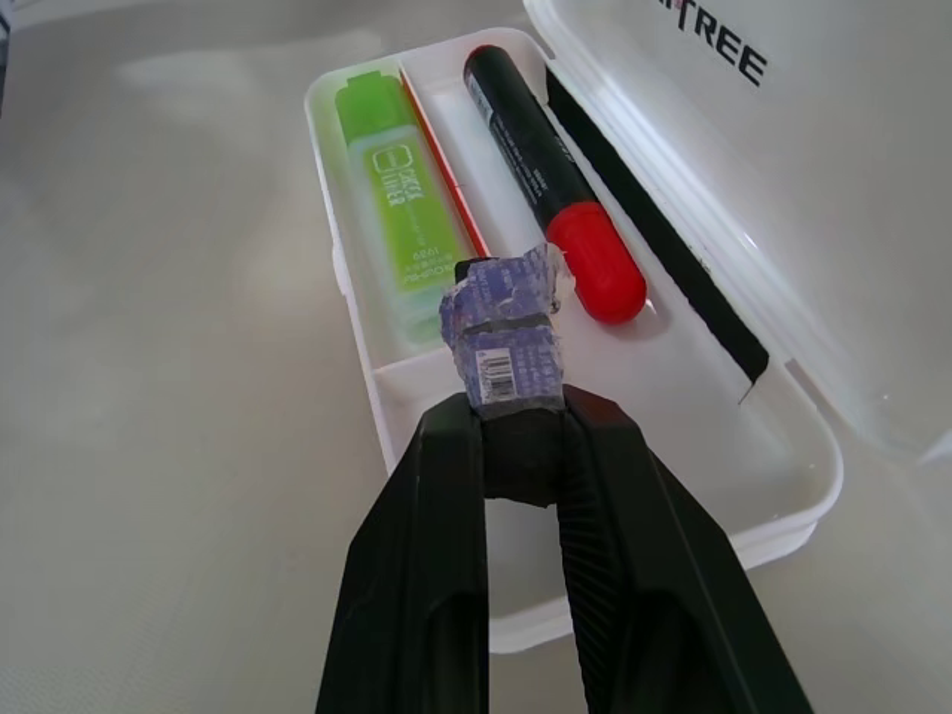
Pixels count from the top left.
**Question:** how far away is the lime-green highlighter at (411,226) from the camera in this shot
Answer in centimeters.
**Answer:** Roughly 15.9 cm from the viewpoint.

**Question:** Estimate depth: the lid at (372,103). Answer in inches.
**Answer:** 7.4 in.

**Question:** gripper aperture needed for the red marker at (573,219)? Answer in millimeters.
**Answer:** Just about 16 mm.

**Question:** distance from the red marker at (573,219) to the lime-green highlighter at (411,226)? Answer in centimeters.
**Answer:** Close to 4.3 cm.

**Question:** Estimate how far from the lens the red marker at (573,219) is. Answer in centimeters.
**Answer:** The camera is 15.1 cm from the red marker at (573,219).

